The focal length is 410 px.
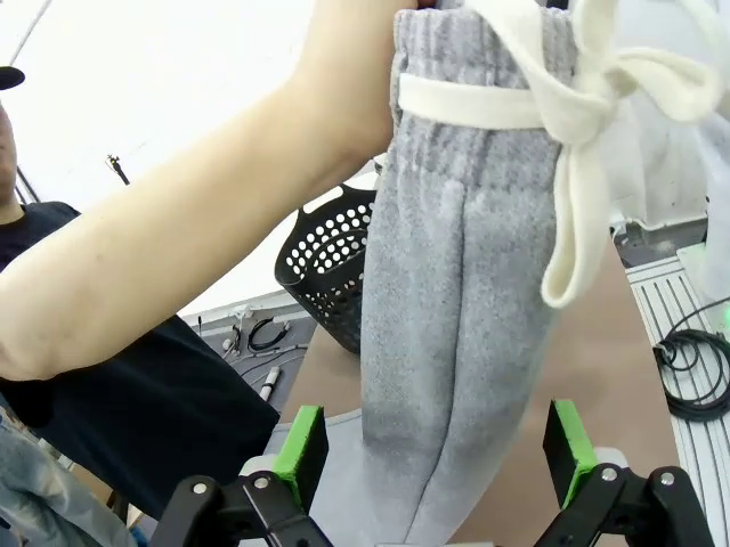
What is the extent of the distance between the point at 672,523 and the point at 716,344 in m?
0.660

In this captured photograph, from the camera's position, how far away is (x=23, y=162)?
6.852 ft

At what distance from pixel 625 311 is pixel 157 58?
2044 mm

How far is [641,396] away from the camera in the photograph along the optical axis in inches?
16.06

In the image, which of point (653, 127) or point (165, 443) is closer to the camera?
point (165, 443)

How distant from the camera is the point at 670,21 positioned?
1020mm

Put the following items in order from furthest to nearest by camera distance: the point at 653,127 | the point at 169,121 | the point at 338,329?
the point at 169,121, the point at 653,127, the point at 338,329

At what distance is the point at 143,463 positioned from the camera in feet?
1.561

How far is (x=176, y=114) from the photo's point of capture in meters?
1.751

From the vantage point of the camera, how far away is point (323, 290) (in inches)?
22.36

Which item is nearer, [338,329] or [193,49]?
[338,329]

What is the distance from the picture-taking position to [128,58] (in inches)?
62.74

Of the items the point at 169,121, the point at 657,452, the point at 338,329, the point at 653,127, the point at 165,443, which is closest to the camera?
the point at 657,452

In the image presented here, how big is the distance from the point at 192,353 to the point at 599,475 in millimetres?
643

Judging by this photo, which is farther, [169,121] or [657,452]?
[169,121]

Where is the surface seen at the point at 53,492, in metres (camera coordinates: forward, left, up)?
(1.256, 1.365, -0.936)

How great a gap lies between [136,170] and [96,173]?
1.162 ft

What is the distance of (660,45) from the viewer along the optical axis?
109.3 cm

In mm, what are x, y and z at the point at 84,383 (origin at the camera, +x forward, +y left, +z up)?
(425, 352, -131)

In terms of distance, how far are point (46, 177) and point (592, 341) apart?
3.059 meters

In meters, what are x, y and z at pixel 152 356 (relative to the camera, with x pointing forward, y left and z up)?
(0.553, 0.316, -0.114)

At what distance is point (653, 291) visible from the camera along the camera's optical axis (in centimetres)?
65.1

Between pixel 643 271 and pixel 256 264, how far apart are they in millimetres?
1002
